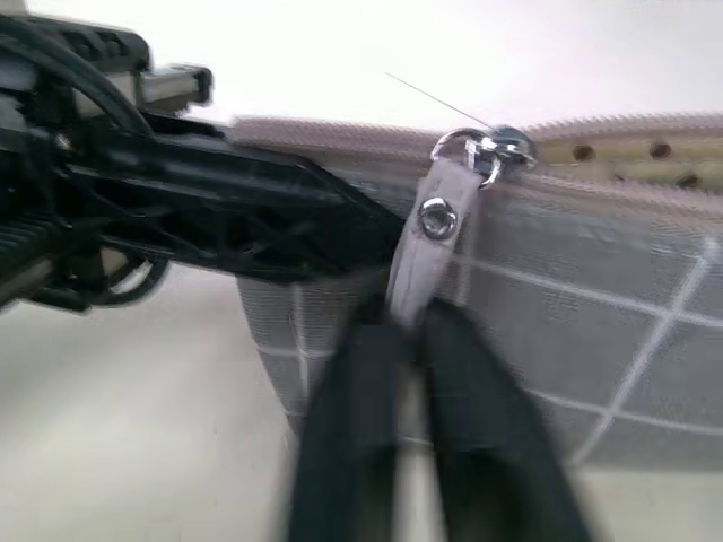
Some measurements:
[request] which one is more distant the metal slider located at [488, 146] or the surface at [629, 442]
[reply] the surface at [629, 442]
